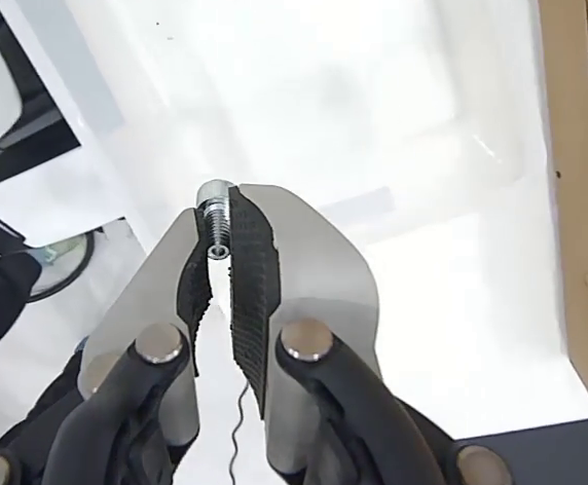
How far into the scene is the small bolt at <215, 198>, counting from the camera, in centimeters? 13 centimeters
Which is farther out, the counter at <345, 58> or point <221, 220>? the counter at <345, 58>
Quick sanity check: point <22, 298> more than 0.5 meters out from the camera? yes
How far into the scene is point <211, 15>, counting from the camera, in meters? 0.29 meters
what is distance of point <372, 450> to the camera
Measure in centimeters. 7 centimeters
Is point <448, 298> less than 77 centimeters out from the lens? yes
